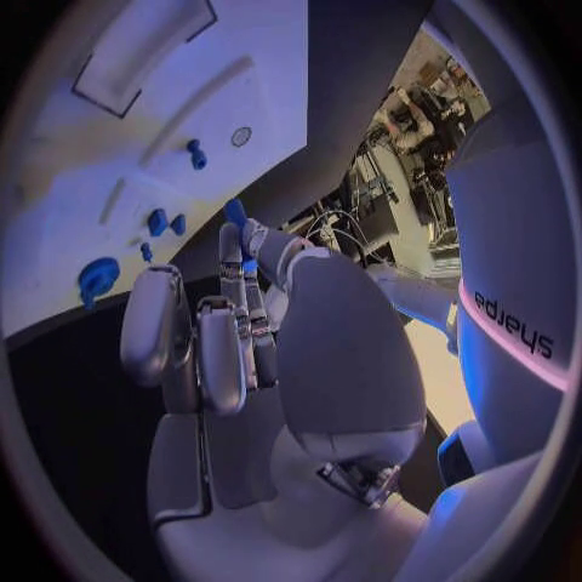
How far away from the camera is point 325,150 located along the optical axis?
270 mm

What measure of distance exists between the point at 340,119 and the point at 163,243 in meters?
0.313

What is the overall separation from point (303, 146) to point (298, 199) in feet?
0.800

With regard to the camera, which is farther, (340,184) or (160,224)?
(340,184)

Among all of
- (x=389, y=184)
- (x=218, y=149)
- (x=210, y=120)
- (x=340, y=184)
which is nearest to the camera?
(x=210, y=120)

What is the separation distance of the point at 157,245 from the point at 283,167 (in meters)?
0.226

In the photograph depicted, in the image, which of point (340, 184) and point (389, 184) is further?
point (389, 184)

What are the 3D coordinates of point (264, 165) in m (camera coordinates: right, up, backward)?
(-0.031, 0.148, -0.213)

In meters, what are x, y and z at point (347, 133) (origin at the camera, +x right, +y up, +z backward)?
(0.116, 0.238, -0.243)

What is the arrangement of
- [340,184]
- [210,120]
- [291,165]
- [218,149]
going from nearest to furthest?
[210,120]
[218,149]
[291,165]
[340,184]

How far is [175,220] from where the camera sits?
0.174 meters

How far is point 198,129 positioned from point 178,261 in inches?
10.44

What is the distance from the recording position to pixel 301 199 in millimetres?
475

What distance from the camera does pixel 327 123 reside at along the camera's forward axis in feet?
0.629

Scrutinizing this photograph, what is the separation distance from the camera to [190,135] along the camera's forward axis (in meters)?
0.097

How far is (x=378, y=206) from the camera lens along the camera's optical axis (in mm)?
1311

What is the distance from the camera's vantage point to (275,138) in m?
0.171

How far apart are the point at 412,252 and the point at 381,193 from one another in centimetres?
183.0

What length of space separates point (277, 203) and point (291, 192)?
0.139 feet

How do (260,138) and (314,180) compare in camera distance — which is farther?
(314,180)

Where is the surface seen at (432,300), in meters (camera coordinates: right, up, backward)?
(0.364, -0.020, -0.309)

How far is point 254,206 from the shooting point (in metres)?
0.330

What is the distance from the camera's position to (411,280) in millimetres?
367
